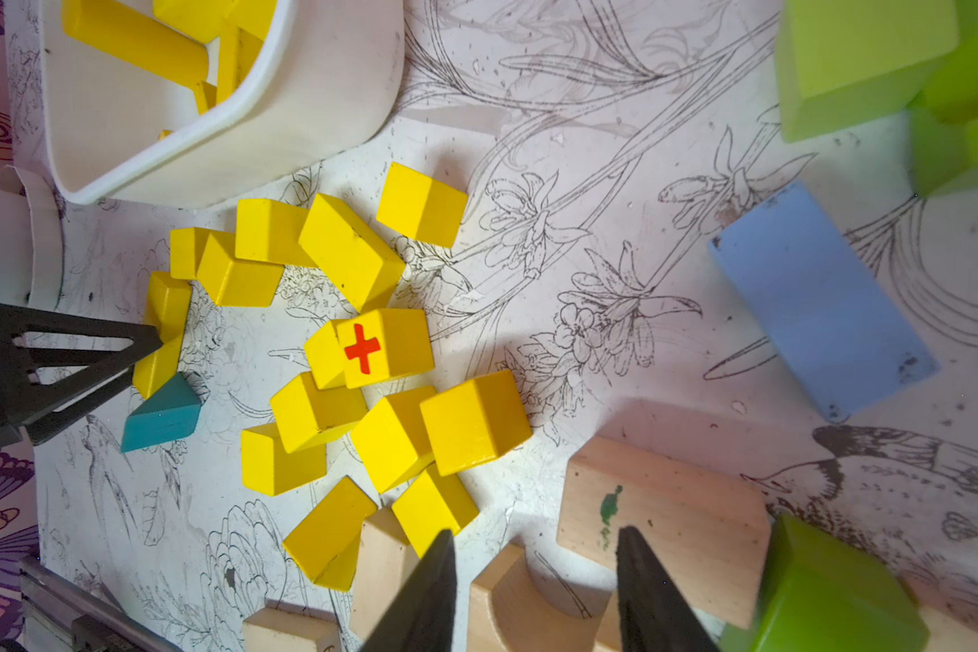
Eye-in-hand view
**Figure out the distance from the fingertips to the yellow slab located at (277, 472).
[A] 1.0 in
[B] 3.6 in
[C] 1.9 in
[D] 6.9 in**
[D] 6.9 in

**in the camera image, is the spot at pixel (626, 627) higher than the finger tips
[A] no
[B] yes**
[A] no

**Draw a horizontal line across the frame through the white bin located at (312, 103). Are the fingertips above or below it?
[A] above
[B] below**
[B] below

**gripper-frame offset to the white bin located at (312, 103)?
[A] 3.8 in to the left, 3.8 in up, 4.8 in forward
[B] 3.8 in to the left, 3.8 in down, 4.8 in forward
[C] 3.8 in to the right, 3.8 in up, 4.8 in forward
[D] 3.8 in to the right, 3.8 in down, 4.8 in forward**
[A] 3.8 in to the left, 3.8 in up, 4.8 in forward

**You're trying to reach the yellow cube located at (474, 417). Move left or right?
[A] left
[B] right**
[A] left

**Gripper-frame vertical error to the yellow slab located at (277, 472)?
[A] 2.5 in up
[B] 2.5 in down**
[B] 2.5 in down

